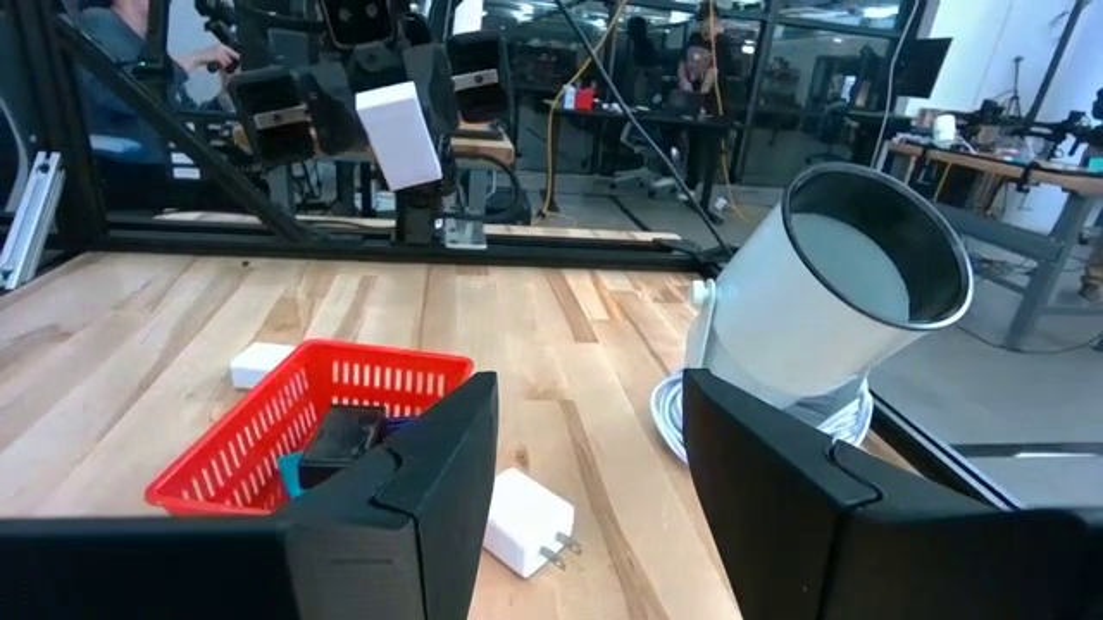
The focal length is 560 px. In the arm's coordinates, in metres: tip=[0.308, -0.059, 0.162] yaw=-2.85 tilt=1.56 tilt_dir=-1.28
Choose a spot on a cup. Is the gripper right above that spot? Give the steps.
Cup: pixel (835, 295)
Going straight down, the gripper lands: below the image
Error right in the image ~ 0.132 m
Error up in the image ~ 0.165 m
Image right, in the arm's axes = (cos(yaw), sin(yaw)) = (cos(-2.85), sin(-2.85)) = (-0.958, -0.287)
Image up, in the arm's axes = (-sin(yaw), cos(yaw)) = (0.287, -0.958)
Move = error right * image right + error up * image up = 0.132 * (-0.958, -0.287) + 0.165 * (0.287, -0.958) = (-0.079, -0.196) m
Target = tip + move = (0.308, -0.059) + (-0.079, -0.196) = (0.229, -0.255) m
Length of the move = sqrt((-0.079)**2 + (-0.196)**2) = 0.211 m
Lined up (within 0.02 m)? 0.211 >= 0.02, so no
